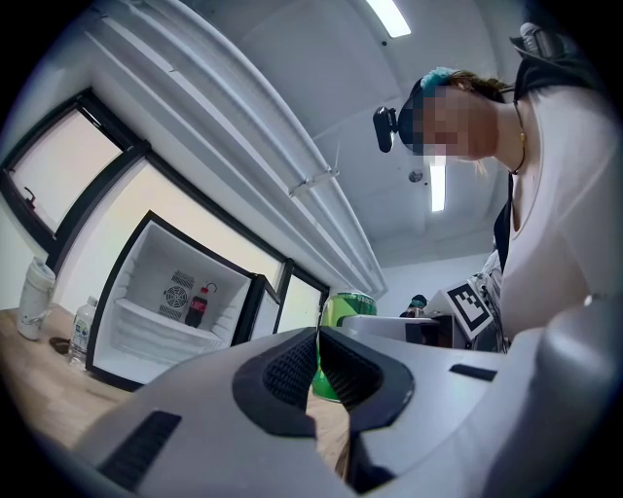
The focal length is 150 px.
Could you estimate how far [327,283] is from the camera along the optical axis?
211.2 centimetres

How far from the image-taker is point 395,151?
1.651 m

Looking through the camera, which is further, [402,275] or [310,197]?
[402,275]

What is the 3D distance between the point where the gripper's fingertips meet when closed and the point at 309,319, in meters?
1.814

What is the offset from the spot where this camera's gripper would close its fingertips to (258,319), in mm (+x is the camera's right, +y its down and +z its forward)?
(-199, 191, 362)

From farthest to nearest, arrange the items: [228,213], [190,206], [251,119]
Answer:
[228,213], [190,206], [251,119]

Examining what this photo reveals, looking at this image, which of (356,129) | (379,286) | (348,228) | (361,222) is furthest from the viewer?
(361,222)

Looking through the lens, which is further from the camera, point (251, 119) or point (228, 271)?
point (251, 119)

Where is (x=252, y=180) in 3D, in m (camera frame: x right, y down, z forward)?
(-0.469, -0.546, 1.035)

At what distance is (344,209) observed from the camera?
3.844 feet

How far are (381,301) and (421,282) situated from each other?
82.8 cm

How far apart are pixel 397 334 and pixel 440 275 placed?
10.127 feet

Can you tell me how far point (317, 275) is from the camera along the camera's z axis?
1916mm

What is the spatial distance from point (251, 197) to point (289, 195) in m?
0.292

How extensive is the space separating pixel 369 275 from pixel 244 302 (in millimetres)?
2056

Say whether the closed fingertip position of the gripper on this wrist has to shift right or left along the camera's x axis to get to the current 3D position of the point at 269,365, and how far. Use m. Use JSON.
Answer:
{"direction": "left", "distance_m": 0.028}

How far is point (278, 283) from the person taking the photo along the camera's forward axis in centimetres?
144.2

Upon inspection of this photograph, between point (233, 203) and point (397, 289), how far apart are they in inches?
113.85

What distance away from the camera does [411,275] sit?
8.186 ft

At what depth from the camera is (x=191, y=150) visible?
0.644 meters

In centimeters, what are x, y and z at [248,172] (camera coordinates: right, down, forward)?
(-49.3, -60.0, 100.2)

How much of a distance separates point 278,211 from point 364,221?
7.101 feet

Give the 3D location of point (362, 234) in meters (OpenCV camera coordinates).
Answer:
(0.493, -0.152, 1.403)

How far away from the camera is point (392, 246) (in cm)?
303.3

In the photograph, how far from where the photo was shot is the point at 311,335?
0.308 feet

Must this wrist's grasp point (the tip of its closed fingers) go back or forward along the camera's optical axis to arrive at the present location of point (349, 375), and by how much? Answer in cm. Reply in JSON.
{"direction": "back", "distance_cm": 4.3}

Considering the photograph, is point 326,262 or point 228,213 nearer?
point 228,213
